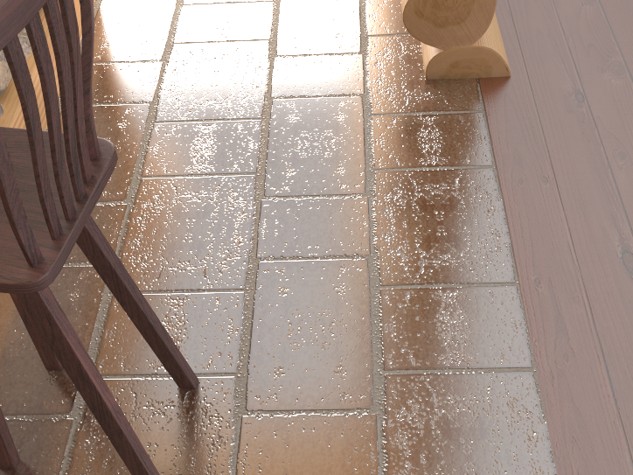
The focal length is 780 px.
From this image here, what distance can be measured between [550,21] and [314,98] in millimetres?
1079

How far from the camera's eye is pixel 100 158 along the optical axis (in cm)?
151

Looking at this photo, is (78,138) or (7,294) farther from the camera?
(7,294)

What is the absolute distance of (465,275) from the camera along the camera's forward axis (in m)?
2.35

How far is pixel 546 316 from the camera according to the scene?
2.23 m

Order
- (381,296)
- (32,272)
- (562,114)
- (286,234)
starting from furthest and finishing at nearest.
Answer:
(562,114)
(286,234)
(381,296)
(32,272)

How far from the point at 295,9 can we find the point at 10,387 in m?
2.03

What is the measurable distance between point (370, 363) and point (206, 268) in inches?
24.4

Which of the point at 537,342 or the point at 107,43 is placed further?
the point at 107,43

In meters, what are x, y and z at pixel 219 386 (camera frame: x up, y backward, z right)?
(-0.41, -2.14, -0.27)

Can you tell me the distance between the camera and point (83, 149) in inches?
55.5

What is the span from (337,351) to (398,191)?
0.67 metres

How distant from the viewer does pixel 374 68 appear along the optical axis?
3086 mm

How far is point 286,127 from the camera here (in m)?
2.87

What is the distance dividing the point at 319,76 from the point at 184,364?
4.74 ft

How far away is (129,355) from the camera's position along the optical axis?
2.23m

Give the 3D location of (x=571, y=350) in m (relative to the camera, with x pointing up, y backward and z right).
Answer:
(-0.31, -2.15, 0.71)

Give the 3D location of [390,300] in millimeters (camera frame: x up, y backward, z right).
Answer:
(-188, -2306, 220)

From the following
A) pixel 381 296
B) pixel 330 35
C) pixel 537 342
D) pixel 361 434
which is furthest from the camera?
pixel 330 35

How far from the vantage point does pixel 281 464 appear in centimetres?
197

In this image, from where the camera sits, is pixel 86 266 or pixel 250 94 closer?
pixel 86 266

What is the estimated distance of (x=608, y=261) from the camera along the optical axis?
2.36 metres

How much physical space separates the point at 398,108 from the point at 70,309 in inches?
54.5
